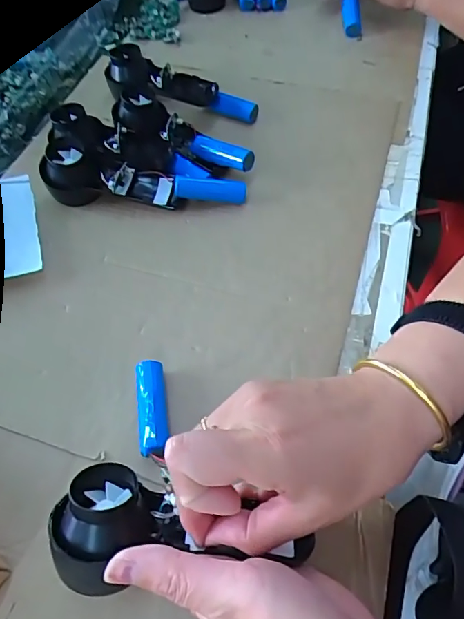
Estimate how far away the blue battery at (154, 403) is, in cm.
35.2
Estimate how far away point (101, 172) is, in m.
0.450
